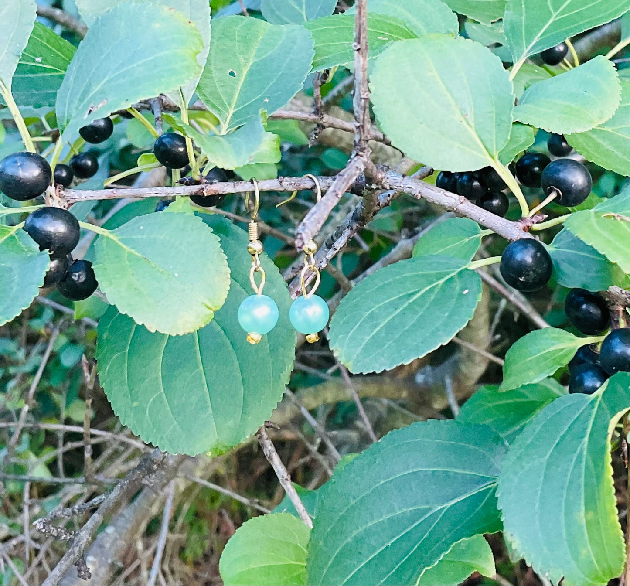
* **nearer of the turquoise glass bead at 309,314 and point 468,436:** the turquoise glass bead at 309,314
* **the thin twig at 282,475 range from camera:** 21 cm
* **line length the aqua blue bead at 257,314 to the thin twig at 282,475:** 7 cm
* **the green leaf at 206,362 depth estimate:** 18 cm
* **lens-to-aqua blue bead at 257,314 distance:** 16 cm
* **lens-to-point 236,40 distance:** 20 cm
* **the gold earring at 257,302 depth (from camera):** 16 cm
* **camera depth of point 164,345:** 18 cm
